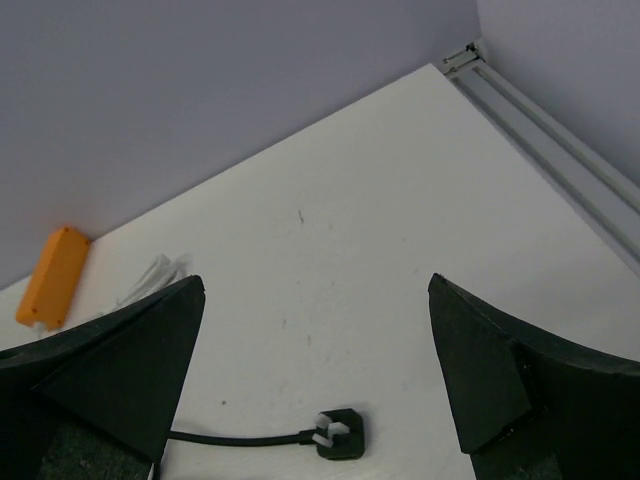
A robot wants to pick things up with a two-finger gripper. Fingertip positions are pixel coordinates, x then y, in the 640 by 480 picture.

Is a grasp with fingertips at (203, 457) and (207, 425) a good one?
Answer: Yes

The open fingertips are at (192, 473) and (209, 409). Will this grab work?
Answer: Yes

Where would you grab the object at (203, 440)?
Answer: [[202, 458], [211, 422]]

